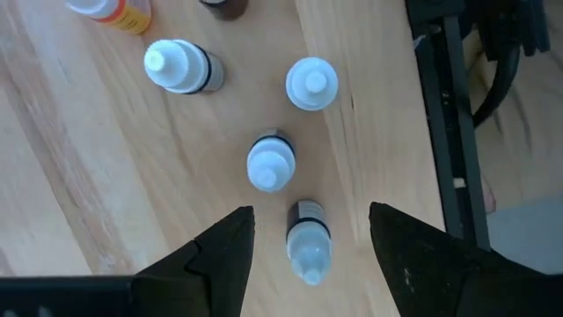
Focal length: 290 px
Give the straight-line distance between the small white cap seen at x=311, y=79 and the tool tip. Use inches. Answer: approx 2.0 inches
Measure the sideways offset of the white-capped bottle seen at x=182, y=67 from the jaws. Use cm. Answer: 4.1 centimeters to the left to line up with the white-capped bottle seen at x=182, y=67.
